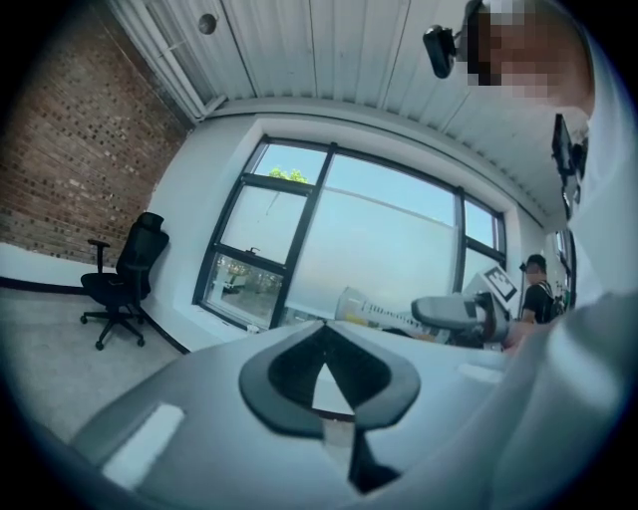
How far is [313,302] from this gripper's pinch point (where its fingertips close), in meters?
1.228

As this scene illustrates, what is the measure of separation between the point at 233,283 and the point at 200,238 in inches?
21.09

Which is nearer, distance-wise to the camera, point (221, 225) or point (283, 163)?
point (221, 225)

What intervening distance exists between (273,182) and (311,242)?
74.3cm

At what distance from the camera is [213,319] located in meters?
1.140

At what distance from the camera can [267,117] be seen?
131.7cm

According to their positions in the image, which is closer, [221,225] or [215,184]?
[215,184]

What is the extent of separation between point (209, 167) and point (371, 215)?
1.719 metres

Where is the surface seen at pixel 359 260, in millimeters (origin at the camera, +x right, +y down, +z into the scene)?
(347, 95, 1319)

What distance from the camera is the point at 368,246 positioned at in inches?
52.71

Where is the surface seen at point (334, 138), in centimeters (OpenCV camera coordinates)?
(15.1, -122.0, 142.3)

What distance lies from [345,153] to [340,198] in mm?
588

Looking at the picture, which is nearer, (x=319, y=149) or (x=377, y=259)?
(x=377, y=259)

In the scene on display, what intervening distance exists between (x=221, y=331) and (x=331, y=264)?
1.105 m

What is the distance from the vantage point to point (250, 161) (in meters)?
1.483

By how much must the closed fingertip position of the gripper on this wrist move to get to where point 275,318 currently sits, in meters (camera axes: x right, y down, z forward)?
(-0.391, 0.530, 1.071)

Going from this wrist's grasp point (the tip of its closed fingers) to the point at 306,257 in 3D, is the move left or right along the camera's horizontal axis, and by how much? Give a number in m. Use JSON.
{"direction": "left", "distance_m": 0.135}

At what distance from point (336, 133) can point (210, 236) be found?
1679 millimetres

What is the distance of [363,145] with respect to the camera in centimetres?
139.7

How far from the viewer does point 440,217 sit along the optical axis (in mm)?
1366

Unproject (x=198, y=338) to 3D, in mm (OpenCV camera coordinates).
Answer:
(-994, 723, 920)

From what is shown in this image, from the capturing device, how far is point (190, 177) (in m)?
1.219

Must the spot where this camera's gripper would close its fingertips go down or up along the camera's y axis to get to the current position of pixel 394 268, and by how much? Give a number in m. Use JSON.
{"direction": "down", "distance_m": 0.118}

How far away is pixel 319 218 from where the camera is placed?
4.610ft

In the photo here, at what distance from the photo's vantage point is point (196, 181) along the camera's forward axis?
1201mm
